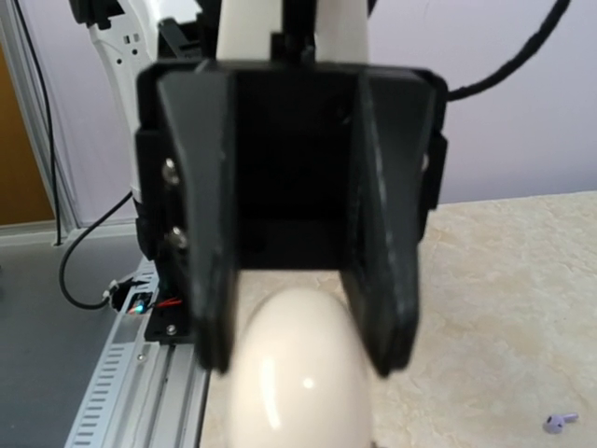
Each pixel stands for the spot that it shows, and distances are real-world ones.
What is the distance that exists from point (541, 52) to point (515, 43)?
0.05m

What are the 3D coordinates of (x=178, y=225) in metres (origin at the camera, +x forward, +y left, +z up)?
(0.139, 0.034, 0.000)

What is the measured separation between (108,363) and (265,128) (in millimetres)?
451

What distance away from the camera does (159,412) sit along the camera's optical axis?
17.47 inches

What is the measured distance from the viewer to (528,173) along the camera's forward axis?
2.545ft

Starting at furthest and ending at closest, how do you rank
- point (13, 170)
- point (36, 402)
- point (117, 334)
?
point (13, 170) > point (117, 334) > point (36, 402)

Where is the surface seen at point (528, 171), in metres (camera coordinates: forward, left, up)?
(0.775, -0.408, 0.092)

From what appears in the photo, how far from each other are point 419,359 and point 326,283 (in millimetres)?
170

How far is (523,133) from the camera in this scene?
0.74 meters

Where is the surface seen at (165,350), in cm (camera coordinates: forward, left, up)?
(51.3, 14.3, -14.1)

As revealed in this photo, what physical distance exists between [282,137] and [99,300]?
548 mm

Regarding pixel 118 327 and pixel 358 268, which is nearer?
pixel 358 268

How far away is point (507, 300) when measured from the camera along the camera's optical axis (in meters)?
0.53

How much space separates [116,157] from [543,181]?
0.73 metres

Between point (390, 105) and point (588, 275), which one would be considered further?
point (588, 275)

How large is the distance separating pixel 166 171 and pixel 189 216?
43mm

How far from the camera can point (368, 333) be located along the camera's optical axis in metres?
0.10

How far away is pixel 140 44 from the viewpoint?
0.44m

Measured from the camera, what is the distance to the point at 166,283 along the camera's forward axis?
0.58 meters

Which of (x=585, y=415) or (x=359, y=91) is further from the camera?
(x=585, y=415)

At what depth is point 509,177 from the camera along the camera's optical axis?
2.557 feet

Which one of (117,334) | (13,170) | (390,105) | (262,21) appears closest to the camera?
(390,105)

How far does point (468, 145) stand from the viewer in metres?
0.75
